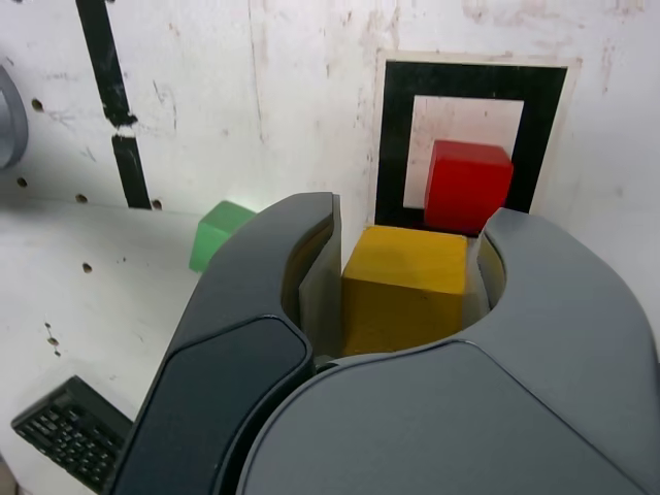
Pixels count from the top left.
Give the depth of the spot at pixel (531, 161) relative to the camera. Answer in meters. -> Approximately 0.238 meters
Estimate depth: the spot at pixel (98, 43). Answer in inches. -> Approximately 10.0 inches
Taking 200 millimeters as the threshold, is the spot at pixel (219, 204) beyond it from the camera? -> Yep
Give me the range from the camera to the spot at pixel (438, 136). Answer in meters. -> Approximately 0.241 meters
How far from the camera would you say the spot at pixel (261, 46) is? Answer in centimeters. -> Approximately 23.7 centimeters
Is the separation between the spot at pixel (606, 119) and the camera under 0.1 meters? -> Nope
